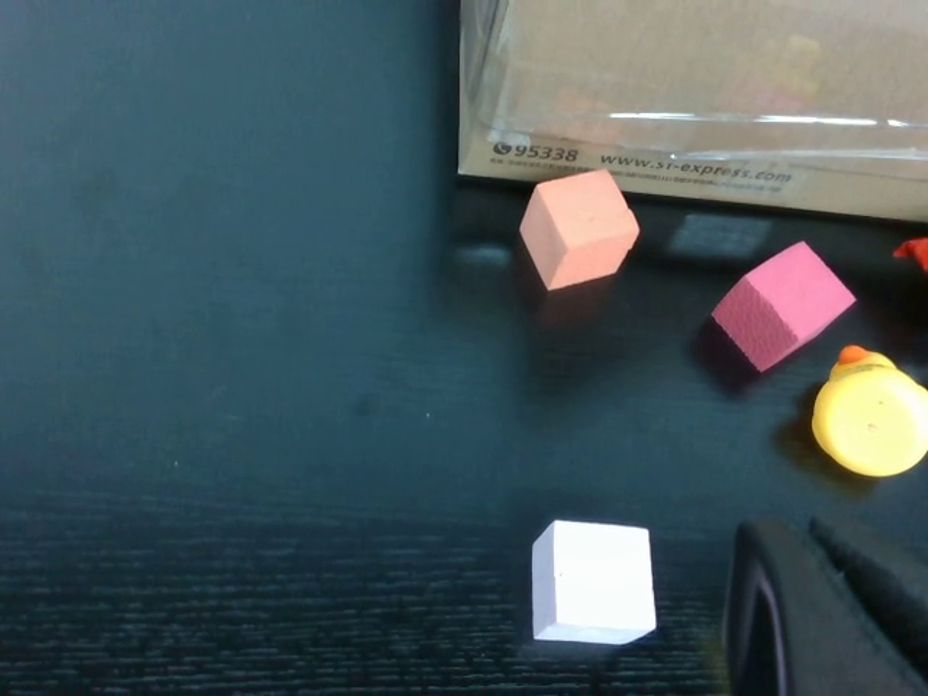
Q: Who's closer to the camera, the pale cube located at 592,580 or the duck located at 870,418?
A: pale cube
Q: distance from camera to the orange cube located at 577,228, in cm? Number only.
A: 37.5
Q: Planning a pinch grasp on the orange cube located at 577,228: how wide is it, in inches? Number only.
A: 2.1
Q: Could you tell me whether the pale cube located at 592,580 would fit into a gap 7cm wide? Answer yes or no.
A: Yes.
